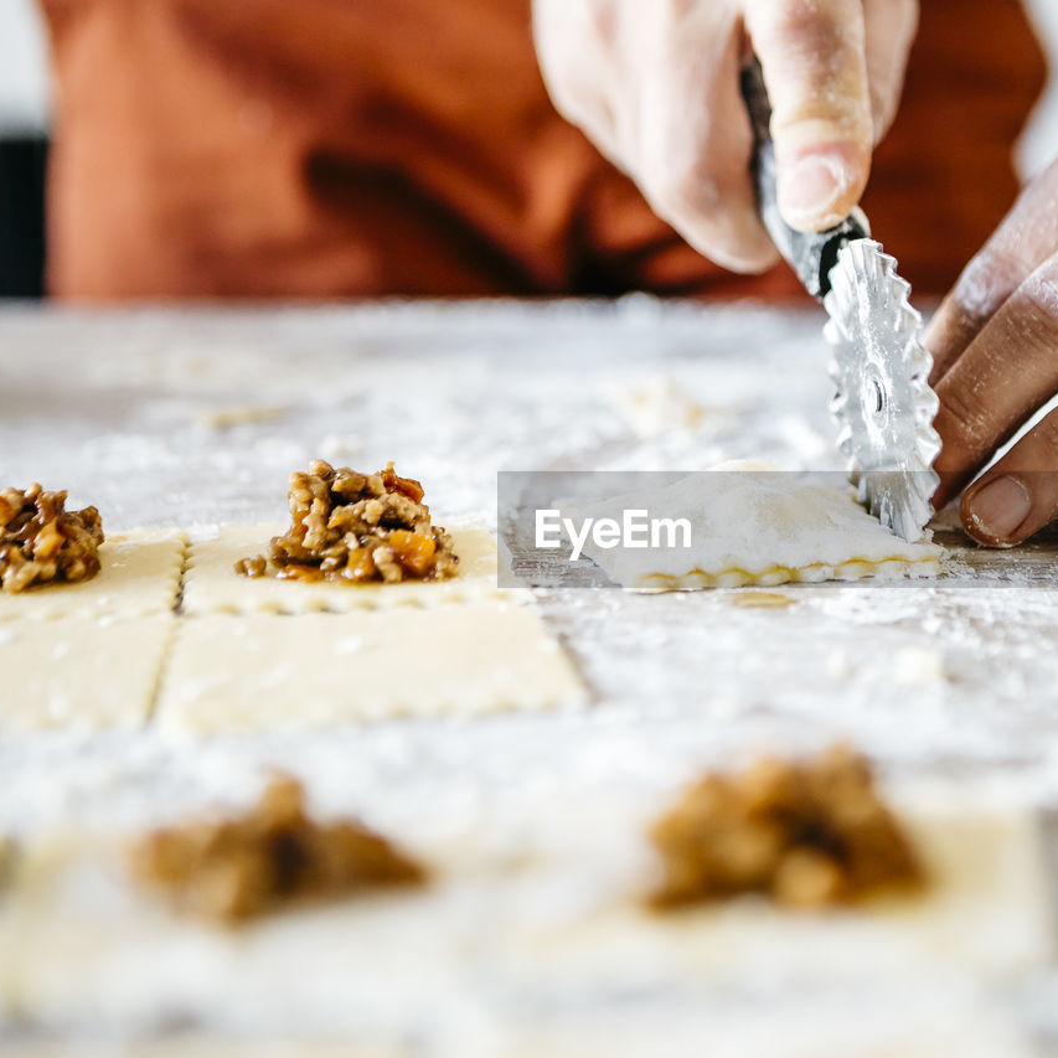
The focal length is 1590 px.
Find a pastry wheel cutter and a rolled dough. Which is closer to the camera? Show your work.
Pastry wheel cutter: pixel (861, 344), depth ≈ 31.5 cm
Rolled dough: pixel (361, 667), depth ≈ 26.9 cm
Compare the depths: 26.9 < 31.5
Closer: rolled dough
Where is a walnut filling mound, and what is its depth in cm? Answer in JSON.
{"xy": [269, 858], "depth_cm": 21.1}
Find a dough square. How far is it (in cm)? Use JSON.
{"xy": [779, 943], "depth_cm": 20.6}
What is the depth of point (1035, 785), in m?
0.236
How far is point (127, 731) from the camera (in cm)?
24.9
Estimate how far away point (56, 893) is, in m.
0.213
